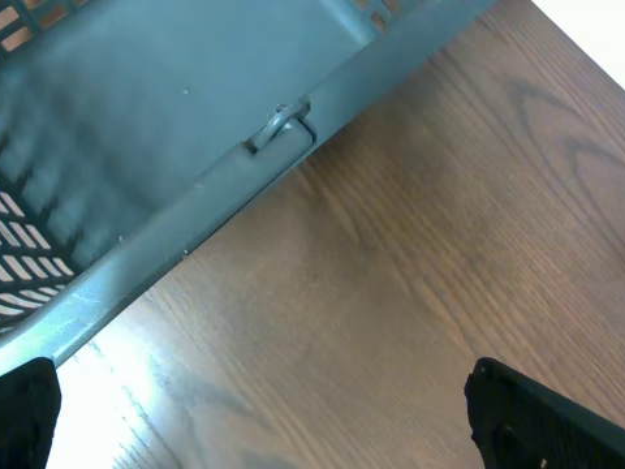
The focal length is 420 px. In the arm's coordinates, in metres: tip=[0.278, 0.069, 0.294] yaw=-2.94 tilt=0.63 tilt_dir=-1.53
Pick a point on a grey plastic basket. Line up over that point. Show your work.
Grey plastic basket: pixel (57, 151)
Spot straight below the gripper: (219, 325)
Offset right in the picture ≈ -0.151 m
Offset up in the picture ≈ 0.155 m
Picture right, in the arm's axes = (cos(yaw), sin(yaw)) = (cos(-2.94), sin(-2.94)) = (-0.980, -0.200)
Picture up, in the arm's axes = (-sin(yaw), cos(yaw)) = (0.200, -0.980)
Move = offset right × picture right + offset up × picture up = -0.151 × (-0.980, -0.200) + 0.155 × (0.200, -0.980) = (0.179, -0.122) m
Goal = tip + move = (0.278, 0.069) + (0.179, -0.122) = (0.457, -0.053) m
Length of the move = √(0.179² + (-0.122)²) = 0.217 m
Already lined up (within 0.02 m)? 0.217 ≥ 0.02, so no
